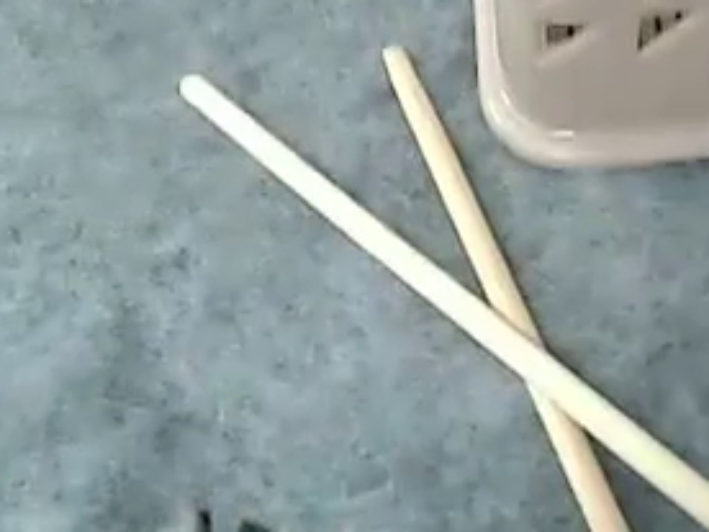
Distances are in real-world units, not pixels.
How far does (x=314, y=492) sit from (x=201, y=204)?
63 millimetres

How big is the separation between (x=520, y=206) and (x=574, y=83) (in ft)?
0.08

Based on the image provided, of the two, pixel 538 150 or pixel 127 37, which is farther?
pixel 127 37

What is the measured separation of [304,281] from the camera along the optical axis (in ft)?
0.69

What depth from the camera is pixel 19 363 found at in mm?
212

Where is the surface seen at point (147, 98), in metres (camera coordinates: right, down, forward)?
(-0.042, -0.034, 0.237)

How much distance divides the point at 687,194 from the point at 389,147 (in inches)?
2.15

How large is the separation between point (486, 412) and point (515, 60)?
0.193 feet

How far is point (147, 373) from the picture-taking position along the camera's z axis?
0.676 feet

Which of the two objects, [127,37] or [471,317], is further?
[127,37]

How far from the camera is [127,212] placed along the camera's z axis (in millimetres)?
224

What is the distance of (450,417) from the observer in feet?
0.63

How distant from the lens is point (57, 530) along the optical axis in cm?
19.4

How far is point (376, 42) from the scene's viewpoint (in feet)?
0.77

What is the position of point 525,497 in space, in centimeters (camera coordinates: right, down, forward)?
(2.7, 3.7, 18.3)

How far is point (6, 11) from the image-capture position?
25.7 centimetres

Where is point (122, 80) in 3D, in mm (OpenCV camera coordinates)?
(-48, -38, 241)

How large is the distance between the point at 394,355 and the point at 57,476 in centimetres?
6.2

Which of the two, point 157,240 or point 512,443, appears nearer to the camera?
point 512,443

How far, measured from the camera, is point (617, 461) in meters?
0.18

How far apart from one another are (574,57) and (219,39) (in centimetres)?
8.2
